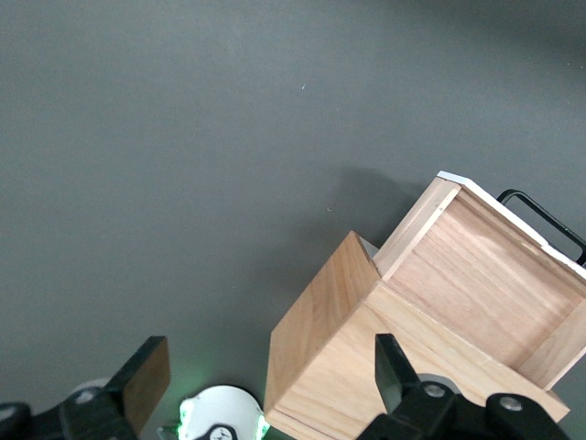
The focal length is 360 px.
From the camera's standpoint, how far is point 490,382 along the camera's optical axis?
0.47 m

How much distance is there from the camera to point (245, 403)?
717 millimetres

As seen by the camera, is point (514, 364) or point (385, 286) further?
point (514, 364)

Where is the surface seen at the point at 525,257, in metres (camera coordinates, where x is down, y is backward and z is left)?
(0.049, -0.517, -0.337)

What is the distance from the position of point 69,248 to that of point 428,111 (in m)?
0.67

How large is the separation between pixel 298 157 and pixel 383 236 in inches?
8.14

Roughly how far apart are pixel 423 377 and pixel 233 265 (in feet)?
1.19

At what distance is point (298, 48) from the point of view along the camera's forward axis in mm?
545

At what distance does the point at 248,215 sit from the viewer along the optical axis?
0.62 meters

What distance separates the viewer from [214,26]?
0.54 m

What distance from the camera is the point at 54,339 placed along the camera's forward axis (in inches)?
27.69

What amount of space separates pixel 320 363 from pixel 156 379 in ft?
1.17

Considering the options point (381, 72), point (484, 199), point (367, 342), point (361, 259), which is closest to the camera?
point (484, 199)

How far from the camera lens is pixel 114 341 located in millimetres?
704

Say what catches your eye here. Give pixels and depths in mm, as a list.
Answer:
- box (320,330): 496 mm
- open drawer (484,283): 529 mm

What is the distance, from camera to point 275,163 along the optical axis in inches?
23.54

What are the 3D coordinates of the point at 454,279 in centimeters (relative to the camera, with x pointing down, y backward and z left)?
(8.2, -52.7, -23.7)
